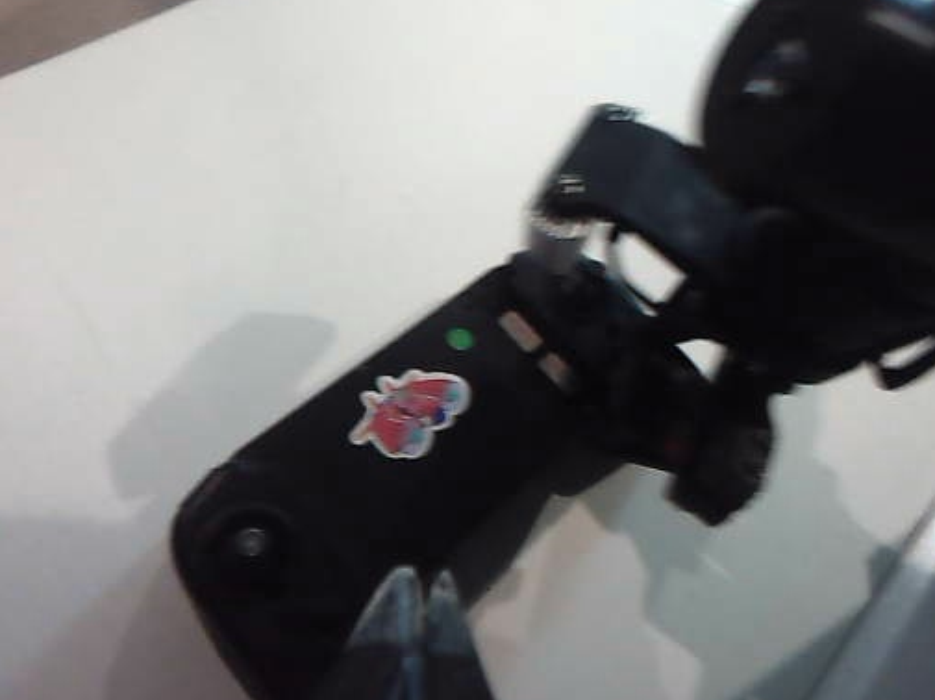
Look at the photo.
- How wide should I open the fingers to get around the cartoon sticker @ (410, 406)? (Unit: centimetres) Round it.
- 4 centimetres
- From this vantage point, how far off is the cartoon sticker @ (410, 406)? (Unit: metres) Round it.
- 0.34 metres
